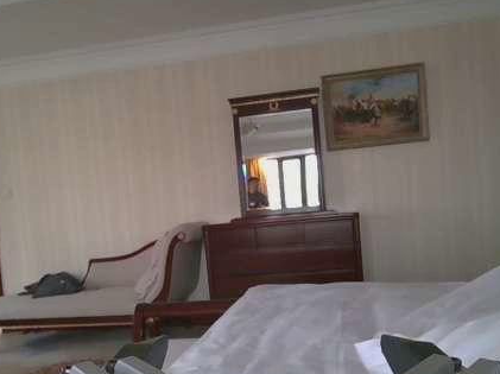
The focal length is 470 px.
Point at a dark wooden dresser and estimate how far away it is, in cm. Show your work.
Position in the image: (299, 248)
Endpoints: (206, 261), (360, 244)
Size in the image = sqrt((360 - 206)^2 + (261 - 244)^2) = 155 px
Physical size: about 114.2 cm
Depth = focal length * physical size / size in the image = 470 * 114.2 / 155 = 346.3 cm
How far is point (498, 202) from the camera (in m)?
3.620
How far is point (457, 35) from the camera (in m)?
3.579
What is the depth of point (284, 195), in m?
3.859
